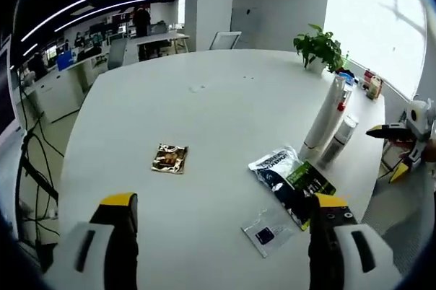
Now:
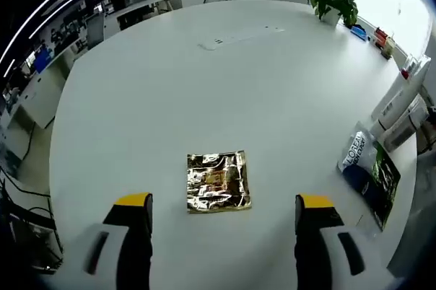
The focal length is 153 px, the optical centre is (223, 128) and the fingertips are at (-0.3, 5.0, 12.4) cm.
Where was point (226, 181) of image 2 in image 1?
[173, 159]
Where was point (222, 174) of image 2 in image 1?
[172, 155]
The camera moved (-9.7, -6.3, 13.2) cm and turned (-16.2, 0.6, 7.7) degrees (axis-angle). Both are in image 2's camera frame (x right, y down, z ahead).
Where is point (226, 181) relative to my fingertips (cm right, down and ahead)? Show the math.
Same point in image 1: (173, 159)
Lens distortion: small
With the camera's turn undone = (173, 159) rotated by (16.2, -0.6, -7.7) degrees = (174, 122)
Parallax in y = 122 − 181 = -59 px
Pixels from centre = 122 − 128 = -6 px
Depth = (focal length × move down − pixels from centre × move ahead) ÷ parallax = (153 × (-6.3) − (-6) × 13.2) ÷ (-59) = (-963.9 − (-79.2)) ÷ (-59) = -884.7 ÷ (-59) = 15.0 cm
Right of the camera ≈ 0.3 cm
Down from the camera ≈ 5.5 cm
From the fingertips = (right, down, depth) − fingertips = (0.3, 5.5, 15.0) − (-0.3, 5.0, 12.4) = (0.6, 0.5, 2.6) cm
Between the fingers? no
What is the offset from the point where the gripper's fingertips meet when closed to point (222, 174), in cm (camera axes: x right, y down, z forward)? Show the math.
Same point in image 1: (172, 155)
Lens distortion: small
With the camera's turn undone = (172, 155) rotated by (16.2, -0.6, -7.7) degrees = (172, 118)
Parallax in y = 118 − 174 = -56 px
Pixels from centre = 118 − 128 = -10 px
Depth = (focal length × move down − pixels from centre × move ahead) ÷ parallax = (153 × (-6.3) − (-10) × 13.2) ÷ (-56) = (-963.9 − (-132)) ÷ (-56) = -831.9 ÷ (-56) = 14.9 cm
Right of the camera = (x − centre x) × depth ÷ focal length = (222 − 223) × 14.9 ÷ 153 = -0.1 cm
Down from the camera = (y − centre y) × depth ÷ focal length = (174 − 128) × 14.9 ÷ 153 = 4.5 cm
From the fingertips = (right, down, depth) − fingertips = (-0.1, 4.5, 14.9) − (-0.3, 5.0, 12.4) = (0.2, -0.5, 2.5) cm
Between the fingers? no
